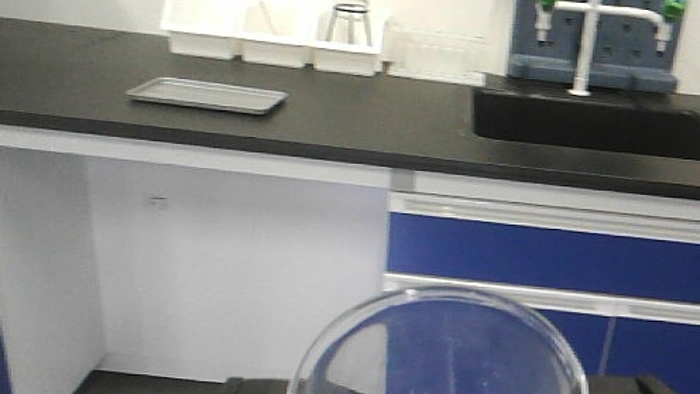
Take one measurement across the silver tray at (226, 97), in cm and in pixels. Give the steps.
Physical size ≈ 24.7 cm
Edges: (136, 86), (278, 104)
Size in pixels = √((278 − 136)² + (104 − 86)²) = 143 px
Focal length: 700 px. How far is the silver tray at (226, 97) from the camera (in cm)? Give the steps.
Distance = focal length × physical size / size in pixels = 700 × 24.7 / 143 = 120.9 cm
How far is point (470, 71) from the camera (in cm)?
161.1
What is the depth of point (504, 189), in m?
1.095
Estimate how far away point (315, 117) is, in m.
1.195
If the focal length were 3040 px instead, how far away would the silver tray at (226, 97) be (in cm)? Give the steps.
Distance = focal length × physical size / size in pixels = 3040 × 24.7 / 143 = 525.1 cm
